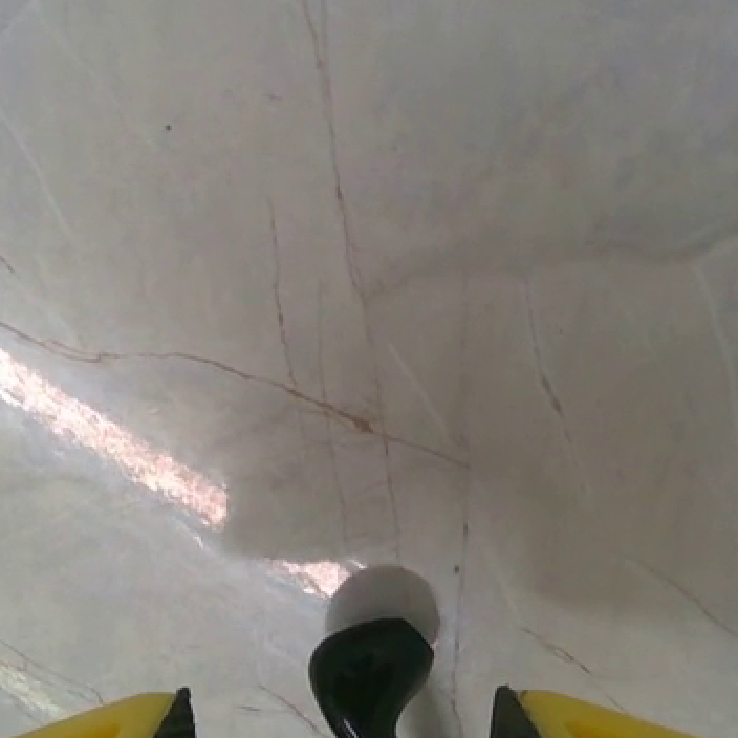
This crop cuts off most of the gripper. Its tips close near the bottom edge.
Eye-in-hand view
To line the gripper up with the black earbud at [374, 690], it needs to move 5 mm to the right.
Measured along the approach axis, the fingertips are short of the black earbud at [374, 690] by 13 mm.
